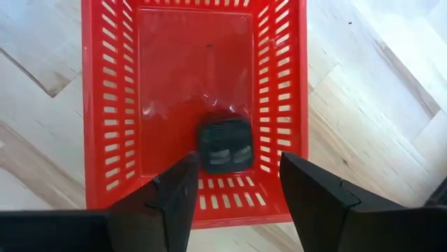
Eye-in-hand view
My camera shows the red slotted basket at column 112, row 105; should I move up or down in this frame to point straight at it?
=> up
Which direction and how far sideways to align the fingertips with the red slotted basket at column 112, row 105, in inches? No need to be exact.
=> left 3
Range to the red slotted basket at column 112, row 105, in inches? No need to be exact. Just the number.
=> 5
